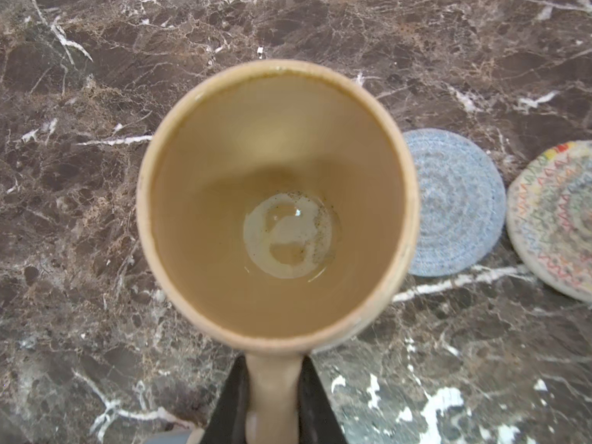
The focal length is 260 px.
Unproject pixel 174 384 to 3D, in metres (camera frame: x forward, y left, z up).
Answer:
(0.196, 0.096, -0.120)

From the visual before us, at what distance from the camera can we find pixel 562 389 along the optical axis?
7.23 inches

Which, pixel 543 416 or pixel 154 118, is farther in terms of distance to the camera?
pixel 154 118

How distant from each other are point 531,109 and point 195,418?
33.9cm

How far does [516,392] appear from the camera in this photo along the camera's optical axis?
0.606 ft

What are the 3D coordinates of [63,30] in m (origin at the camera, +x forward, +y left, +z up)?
(0.266, 0.260, 0.201)

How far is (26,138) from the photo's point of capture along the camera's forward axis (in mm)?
245

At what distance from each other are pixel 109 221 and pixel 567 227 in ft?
1.170

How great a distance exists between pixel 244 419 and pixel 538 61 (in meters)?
0.304

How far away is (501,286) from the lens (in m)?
0.196

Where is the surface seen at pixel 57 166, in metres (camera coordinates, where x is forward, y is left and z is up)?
(0.237, 0.239, 0.052)

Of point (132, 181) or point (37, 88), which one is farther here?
point (37, 88)

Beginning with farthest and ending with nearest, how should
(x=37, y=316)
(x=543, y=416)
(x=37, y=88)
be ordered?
(x=37, y=88) > (x=37, y=316) > (x=543, y=416)

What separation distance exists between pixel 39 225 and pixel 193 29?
23.5 centimetres

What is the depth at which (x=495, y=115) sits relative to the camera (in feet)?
0.715

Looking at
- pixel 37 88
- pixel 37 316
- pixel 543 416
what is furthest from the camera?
pixel 37 88

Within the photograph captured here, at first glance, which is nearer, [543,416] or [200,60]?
[543,416]

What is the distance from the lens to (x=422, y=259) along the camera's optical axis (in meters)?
0.196

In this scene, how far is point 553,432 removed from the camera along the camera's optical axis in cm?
18.0

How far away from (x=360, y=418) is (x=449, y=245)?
13.1cm

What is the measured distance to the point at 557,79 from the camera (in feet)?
0.720

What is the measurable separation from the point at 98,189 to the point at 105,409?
0.178 meters

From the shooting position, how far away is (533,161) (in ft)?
0.671
